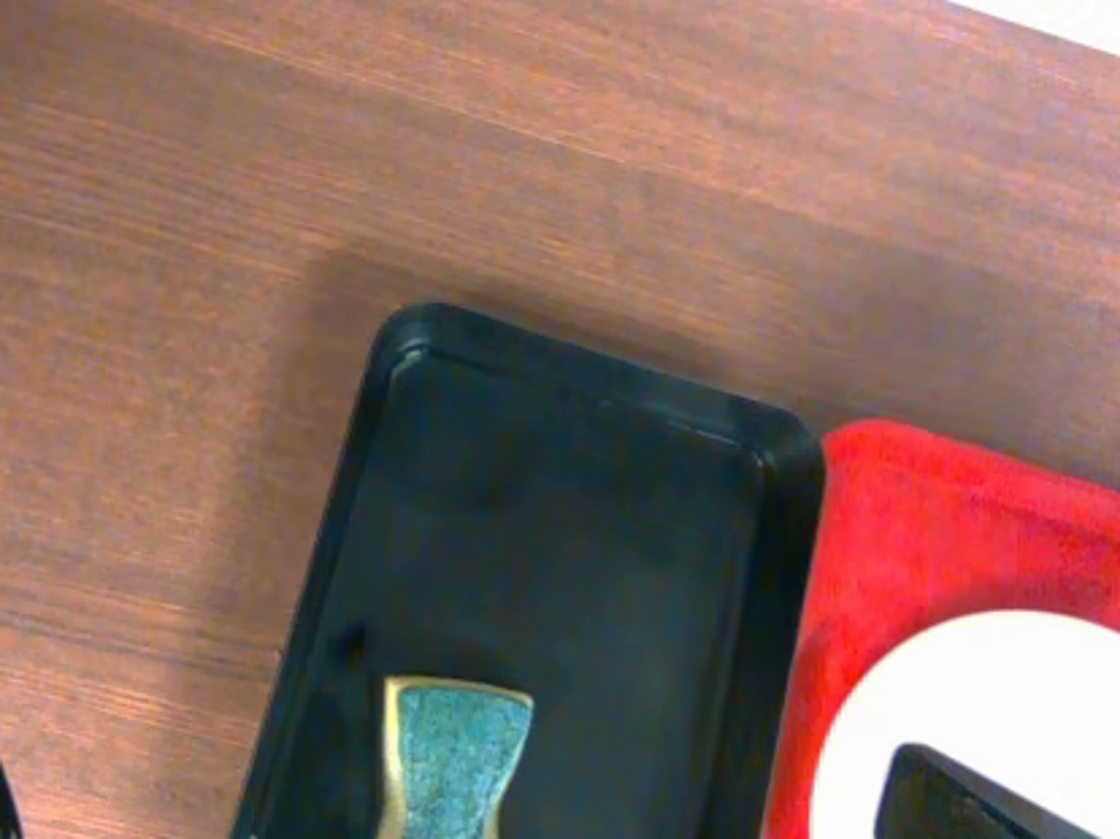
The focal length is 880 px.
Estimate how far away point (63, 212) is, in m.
0.368
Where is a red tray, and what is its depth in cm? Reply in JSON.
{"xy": [959, 531], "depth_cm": 39.6}
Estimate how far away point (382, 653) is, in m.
0.350
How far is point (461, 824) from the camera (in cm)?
31.5
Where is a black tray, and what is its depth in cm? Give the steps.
Location: (564, 556)
Edges: (292, 630), (770, 772)
Span in the image = √((770 - 292)² + (772 - 630)²) = 499 px
Physical span ≈ 19.0 cm
Depth = focal length × physical span / span in the image = 880 × 19.0 / 499 = 33.5 cm
